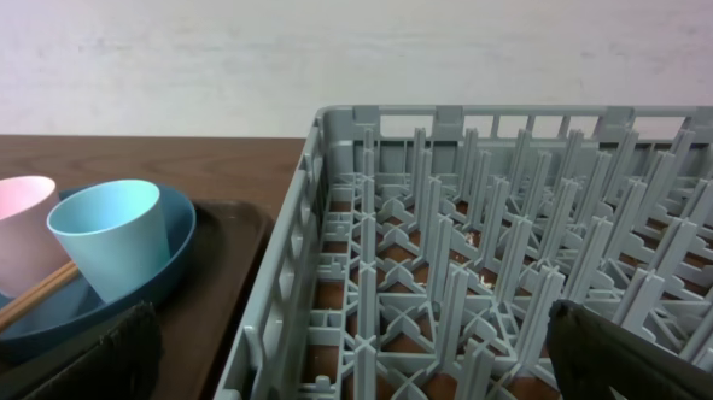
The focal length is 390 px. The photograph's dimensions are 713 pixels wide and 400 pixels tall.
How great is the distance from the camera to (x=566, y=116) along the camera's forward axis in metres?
0.450

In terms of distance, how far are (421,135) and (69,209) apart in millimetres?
342

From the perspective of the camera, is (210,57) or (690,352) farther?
(210,57)

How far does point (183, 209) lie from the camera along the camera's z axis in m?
0.363

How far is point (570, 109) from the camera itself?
448 mm

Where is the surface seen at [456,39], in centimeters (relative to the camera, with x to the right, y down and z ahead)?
(13.7, -22.0, 53.4)

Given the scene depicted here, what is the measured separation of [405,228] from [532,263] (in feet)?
0.399

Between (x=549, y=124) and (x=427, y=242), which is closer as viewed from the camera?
(x=427, y=242)

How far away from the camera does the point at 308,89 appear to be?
0.579m

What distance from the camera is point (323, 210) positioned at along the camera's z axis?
40.5cm

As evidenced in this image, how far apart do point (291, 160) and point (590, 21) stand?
44.1 centimetres

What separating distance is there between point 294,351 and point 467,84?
0.454m

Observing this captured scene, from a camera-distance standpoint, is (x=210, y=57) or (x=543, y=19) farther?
(x=210, y=57)

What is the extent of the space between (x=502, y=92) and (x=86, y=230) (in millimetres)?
532

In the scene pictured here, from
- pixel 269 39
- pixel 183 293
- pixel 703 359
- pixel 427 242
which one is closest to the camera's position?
pixel 703 359

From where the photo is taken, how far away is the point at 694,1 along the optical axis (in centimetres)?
50.0

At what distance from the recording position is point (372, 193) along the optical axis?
1.306 ft

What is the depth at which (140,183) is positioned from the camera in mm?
312

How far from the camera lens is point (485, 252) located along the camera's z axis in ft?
1.196

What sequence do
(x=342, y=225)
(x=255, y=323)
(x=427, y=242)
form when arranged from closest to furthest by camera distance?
(x=255, y=323) → (x=427, y=242) → (x=342, y=225)

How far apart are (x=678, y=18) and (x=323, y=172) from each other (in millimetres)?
504

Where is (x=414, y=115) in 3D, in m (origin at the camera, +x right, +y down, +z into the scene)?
(0.065, -0.097, 0.445)

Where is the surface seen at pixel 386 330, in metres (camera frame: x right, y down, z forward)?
(0.023, 0.099, 0.300)
